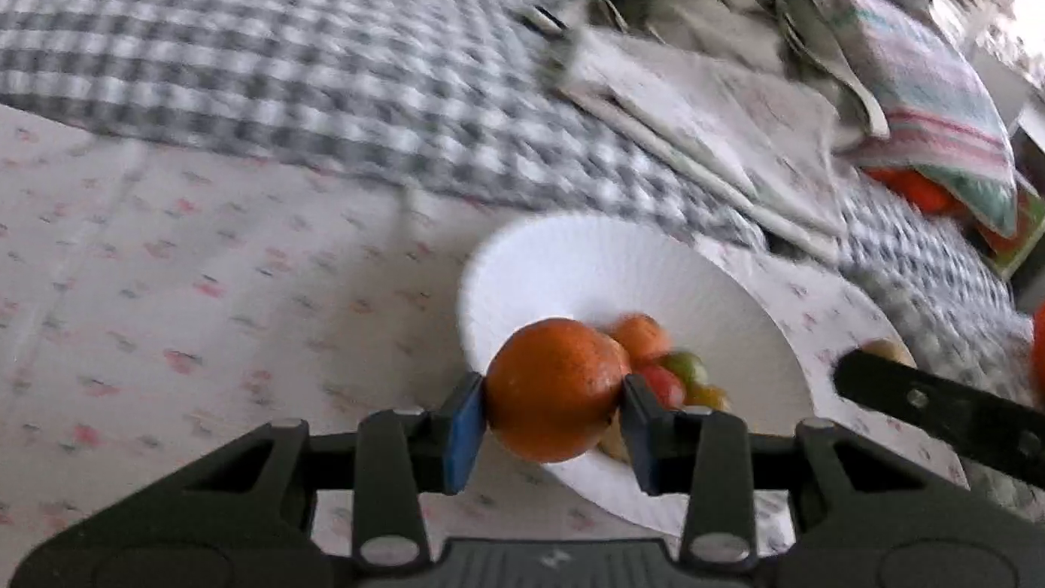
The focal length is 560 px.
will need to grip the big orange at x=554, y=378, how wide is it
Answer: 32mm
Which one's further back, the white ribbed bowl at x=592, y=269 or the big orange at x=554, y=378?
Answer: the white ribbed bowl
From this vantage point, how far off is the cherry-print cloth at x=153, y=303?
Answer: 230mm
Can you measure the big orange at x=554, y=378 to the white ribbed bowl at x=592, y=269?
Answer: 212mm
